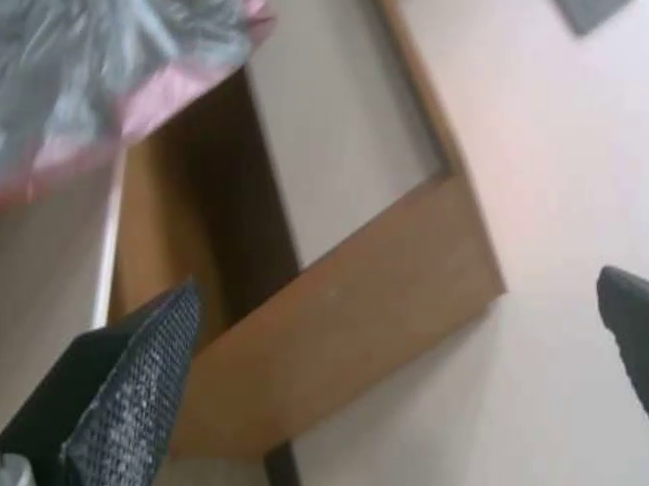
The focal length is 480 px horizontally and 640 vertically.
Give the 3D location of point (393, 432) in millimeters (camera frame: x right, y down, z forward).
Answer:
(104, 213, 697)

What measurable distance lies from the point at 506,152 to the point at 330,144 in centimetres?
36.3

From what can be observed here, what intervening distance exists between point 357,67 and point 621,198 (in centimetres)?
40.9

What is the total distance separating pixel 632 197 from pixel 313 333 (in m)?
0.457

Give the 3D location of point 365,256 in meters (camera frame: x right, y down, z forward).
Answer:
(0.040, 0.010, 0.454)

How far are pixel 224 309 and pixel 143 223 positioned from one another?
15.1cm

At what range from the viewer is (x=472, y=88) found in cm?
76.5

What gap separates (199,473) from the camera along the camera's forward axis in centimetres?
65.0

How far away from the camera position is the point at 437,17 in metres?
0.828

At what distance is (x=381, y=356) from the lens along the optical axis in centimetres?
65.4

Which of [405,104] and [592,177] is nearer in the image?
[405,104]

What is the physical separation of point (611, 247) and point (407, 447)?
35.2 centimetres

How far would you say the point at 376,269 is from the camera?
0.479m

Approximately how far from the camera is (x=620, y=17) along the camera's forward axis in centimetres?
68.7

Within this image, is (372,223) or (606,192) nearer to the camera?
(372,223)

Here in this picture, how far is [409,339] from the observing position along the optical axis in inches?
25.31

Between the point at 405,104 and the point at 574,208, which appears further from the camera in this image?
the point at 574,208

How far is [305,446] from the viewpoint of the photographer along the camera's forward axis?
0.764m

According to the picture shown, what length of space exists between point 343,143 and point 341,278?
0.099 meters

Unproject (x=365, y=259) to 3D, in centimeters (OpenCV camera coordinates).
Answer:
(4.1, 1.2, 46.0)

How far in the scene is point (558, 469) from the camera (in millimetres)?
584
